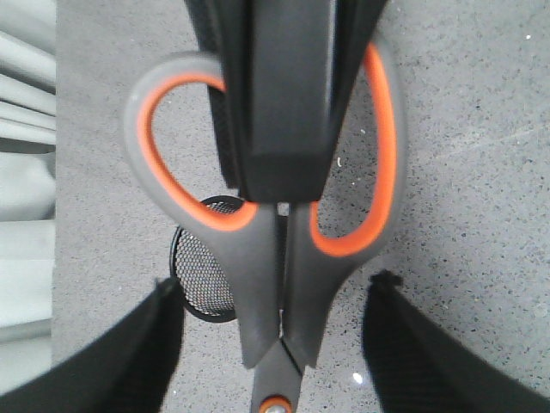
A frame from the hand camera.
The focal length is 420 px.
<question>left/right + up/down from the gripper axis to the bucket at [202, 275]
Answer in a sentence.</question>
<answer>Go 0.055 meters to the left and 0.110 meters down.</answer>
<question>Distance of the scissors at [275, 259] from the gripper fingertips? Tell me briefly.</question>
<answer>0.015 meters in a straight line.</answer>
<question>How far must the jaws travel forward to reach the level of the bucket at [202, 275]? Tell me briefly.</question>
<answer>Something like 0.194 meters.</answer>
